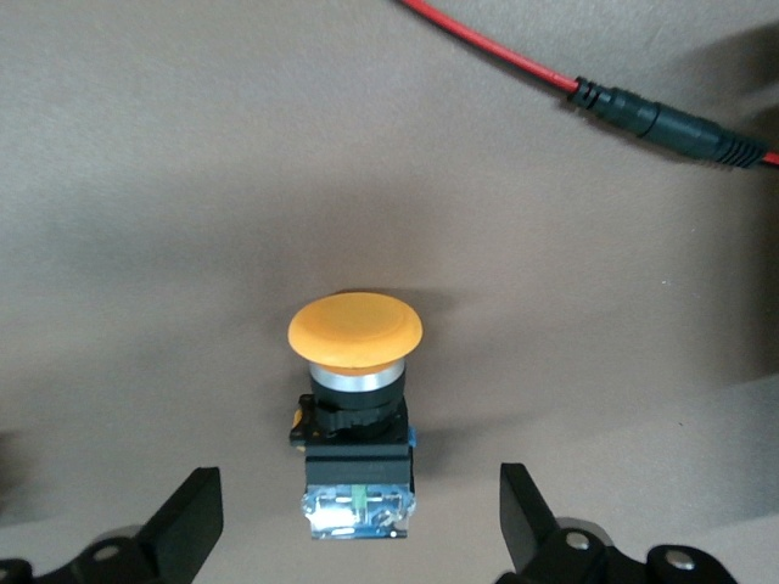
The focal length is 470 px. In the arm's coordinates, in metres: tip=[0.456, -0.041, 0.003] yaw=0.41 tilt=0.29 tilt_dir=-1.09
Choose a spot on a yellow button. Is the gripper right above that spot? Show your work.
Yellow button: pixel (353, 333)
Spot straight below the gripper: (363, 475)
Offset right in the picture ≈ 0.000 m
Offset up in the picture ≈ 0.060 m
Picture right, in the arm's axes = (cos(yaw), sin(yaw)) = (cos(0.41), sin(0.41)) = (0.917, 0.399)
Picture up, in the arm's axes = (-sin(yaw), cos(yaw)) = (-0.399, 0.917)
Move = offset right × picture right + offset up × picture up = 0.000 × (0.917, 0.399) + 0.060 × (-0.399, 0.917) = (-0.024, 0.055) m
New position = tip + move = (0.456, -0.041) + (-0.024, 0.055) = (0.432, 0.014) m
Distance to move = √((-0.024)² + 0.055²) = 0.060 m
Lined up (within 0.02 m)? 0.060 ≥ 0.02, so no
